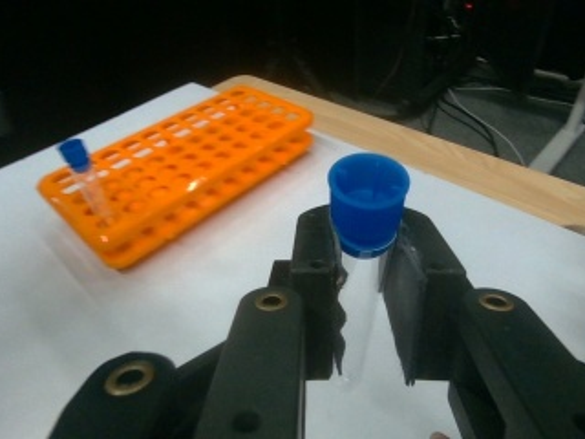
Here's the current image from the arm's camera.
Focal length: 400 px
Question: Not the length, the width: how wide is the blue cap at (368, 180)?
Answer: 1.2 centimeters

